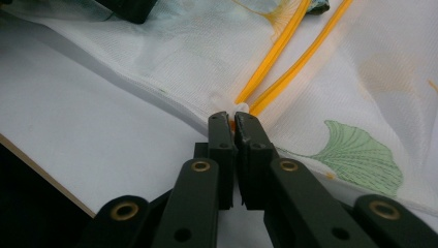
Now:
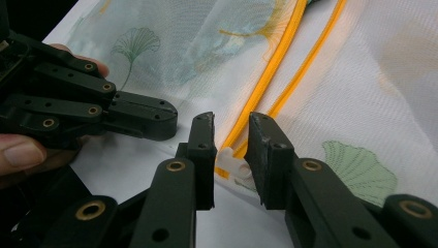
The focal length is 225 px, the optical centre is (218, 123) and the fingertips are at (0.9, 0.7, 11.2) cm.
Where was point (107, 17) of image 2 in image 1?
out of view
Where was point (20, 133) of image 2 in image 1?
out of view
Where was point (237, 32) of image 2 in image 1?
[243, 4]
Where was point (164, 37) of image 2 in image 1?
out of view
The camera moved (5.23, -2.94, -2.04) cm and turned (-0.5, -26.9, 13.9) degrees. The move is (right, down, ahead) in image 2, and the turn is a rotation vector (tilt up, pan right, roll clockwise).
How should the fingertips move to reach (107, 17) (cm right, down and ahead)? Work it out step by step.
In image 1: out of view, so can't triangulate
Depth: about 24.3 cm
Right of the camera: about -12.1 cm
Down from the camera: about -11.6 cm
Offset = (right, down, depth) - fingertips = (-12.1, -11.6, 24.3) - (0.9, 0.7, 11.2) = (-13.0, -12.3, 13.1) cm
Between the fingers? no
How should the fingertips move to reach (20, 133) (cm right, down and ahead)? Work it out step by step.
In image 1: out of view, so can't triangulate
Depth: about 11.8 cm
Right of the camera = (x - centre x) * depth / focal length = (20 - 218) * 11.8 / 225 = -10.4 cm
Down from the camera = (y - centre y) * depth / focal length = (133 - 123) * 11.8 / 225 = 0.5 cm
Offset = (right, down, depth) - fingertips = (-10.4, 0.5, 11.8) - (0.9, 0.7, 11.2) = (-11.3, -0.2, 0.6) cm
Between the fingers? no
